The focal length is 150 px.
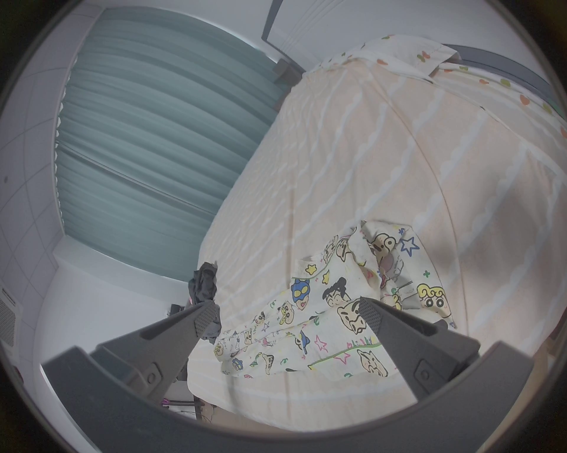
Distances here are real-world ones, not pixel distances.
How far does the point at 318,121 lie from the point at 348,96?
102 mm

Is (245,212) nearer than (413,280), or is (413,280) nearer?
(413,280)

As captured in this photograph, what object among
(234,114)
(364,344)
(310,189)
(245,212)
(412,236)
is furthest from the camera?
(234,114)

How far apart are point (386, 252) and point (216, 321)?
0.644 m

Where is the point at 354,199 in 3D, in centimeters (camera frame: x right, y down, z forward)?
(12.2, -4.6, 24.7)

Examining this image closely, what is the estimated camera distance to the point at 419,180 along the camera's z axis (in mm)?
161

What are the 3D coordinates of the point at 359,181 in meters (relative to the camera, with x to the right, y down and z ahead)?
(0.131, -0.078, 0.242)

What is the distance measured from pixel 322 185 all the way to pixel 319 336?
283 mm

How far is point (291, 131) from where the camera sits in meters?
0.512

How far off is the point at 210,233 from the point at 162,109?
1.257 m

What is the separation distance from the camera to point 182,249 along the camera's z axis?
1.930 m

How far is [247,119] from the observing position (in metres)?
1.241

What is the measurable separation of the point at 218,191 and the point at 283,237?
147.8 cm

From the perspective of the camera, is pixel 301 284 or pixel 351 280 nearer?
pixel 351 280

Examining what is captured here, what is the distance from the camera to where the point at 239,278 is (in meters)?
0.524

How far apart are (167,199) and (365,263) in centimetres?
193.1

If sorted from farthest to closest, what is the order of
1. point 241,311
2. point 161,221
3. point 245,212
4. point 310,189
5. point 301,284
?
point 161,221 → point 245,212 → point 241,311 → point 310,189 → point 301,284

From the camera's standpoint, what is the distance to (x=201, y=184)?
1499 mm

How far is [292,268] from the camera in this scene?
32.8 cm

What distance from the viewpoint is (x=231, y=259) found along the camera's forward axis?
2.143ft

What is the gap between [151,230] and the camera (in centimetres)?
160.6

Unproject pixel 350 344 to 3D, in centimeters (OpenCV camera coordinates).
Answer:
(8.3, 14.4, 15.0)

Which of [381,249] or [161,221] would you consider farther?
[161,221]
